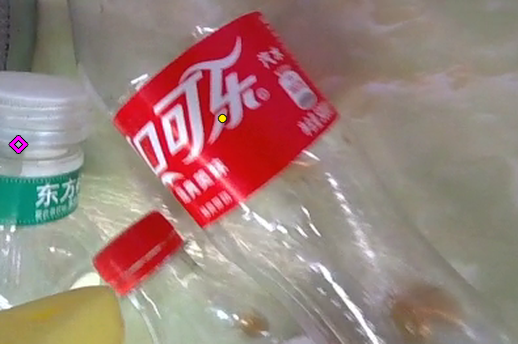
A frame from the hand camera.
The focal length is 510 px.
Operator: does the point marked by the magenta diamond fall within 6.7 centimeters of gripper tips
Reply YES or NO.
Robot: NO
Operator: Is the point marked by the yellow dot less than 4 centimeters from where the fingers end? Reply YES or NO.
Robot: NO
